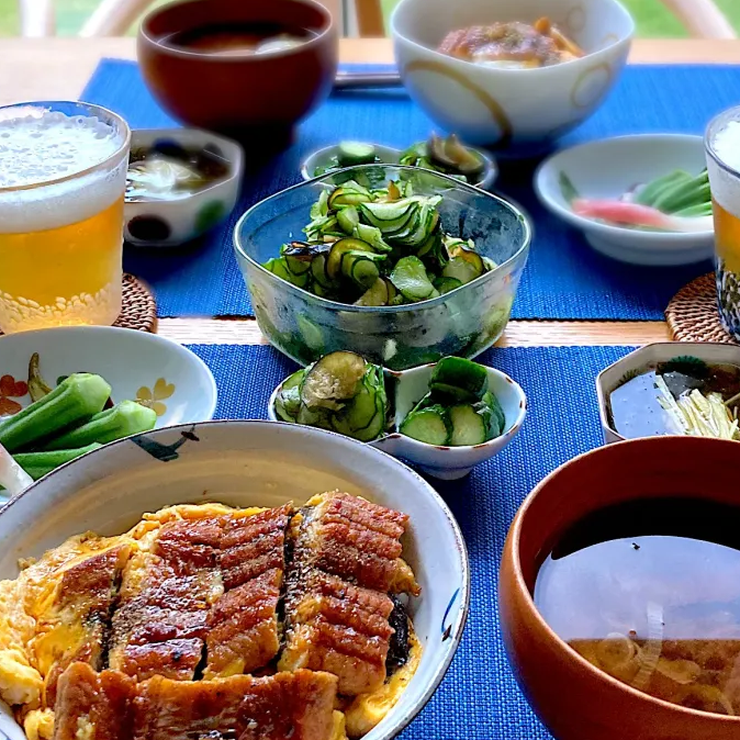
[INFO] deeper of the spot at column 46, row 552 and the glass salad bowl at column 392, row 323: The glass salad bowl at column 392, row 323
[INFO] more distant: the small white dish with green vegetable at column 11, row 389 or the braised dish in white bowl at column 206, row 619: The small white dish with green vegetable
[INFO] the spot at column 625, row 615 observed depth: 44.3 cm
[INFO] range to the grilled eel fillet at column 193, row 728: 41.5 cm
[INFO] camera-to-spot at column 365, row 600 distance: 45.2 cm
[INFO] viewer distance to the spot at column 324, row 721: 42.1 cm
